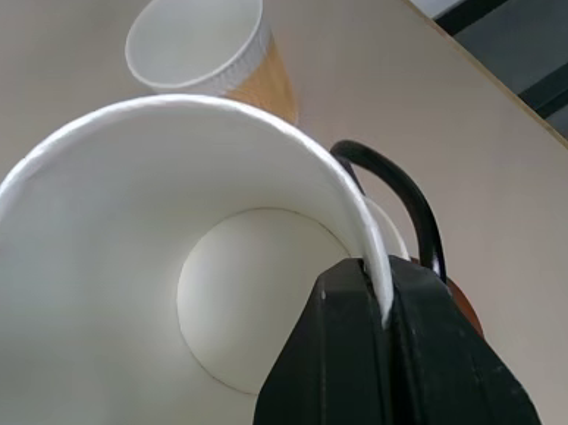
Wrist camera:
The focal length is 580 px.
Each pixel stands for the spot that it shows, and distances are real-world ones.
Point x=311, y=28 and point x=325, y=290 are 12.7 in apart.
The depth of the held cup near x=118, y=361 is 5.3 in.
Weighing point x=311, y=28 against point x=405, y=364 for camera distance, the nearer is point x=405, y=364.
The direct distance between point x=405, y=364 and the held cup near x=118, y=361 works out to 3.4 in.
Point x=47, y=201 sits 4.1 in from the camera.
